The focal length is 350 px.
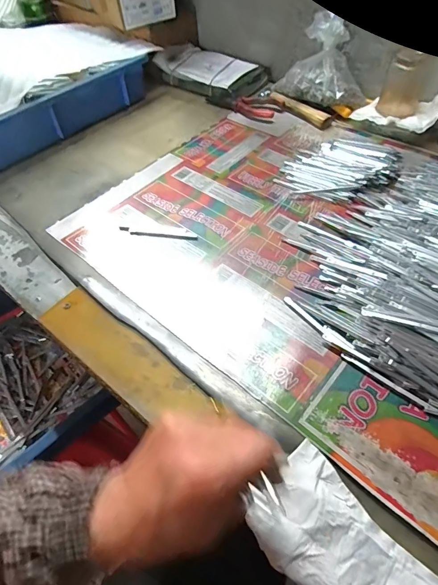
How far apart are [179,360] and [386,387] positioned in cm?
19.1

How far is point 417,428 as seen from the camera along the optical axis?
11.72 inches

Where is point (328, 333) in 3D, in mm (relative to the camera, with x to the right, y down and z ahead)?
(108, 41, 350)

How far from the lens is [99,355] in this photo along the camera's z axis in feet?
1.154

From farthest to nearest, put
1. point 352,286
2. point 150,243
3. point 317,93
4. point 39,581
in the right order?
point 317,93, point 150,243, point 352,286, point 39,581

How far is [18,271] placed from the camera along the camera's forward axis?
0.435 m

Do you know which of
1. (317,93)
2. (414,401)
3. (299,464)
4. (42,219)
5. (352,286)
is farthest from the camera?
(317,93)

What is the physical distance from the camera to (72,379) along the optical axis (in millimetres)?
522

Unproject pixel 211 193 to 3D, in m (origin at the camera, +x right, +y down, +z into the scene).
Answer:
(-0.010, -0.139, 0.500)

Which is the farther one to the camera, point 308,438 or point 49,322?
point 49,322

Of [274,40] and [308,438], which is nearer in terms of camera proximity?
[308,438]

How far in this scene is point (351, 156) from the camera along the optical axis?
0.501 metres

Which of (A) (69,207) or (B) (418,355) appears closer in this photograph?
(B) (418,355)

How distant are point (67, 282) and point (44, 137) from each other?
31.1 cm

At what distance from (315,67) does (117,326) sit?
0.531 meters

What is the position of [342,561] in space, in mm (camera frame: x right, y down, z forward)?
(83, 179, 237)

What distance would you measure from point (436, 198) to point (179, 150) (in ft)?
1.241

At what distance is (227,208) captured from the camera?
47.9 cm

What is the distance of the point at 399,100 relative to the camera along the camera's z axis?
1.801 feet

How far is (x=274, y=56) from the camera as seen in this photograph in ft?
2.235

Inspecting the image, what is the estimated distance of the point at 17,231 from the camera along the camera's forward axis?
48.2cm

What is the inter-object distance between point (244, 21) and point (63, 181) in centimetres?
46.7

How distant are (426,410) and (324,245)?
0.672 ft
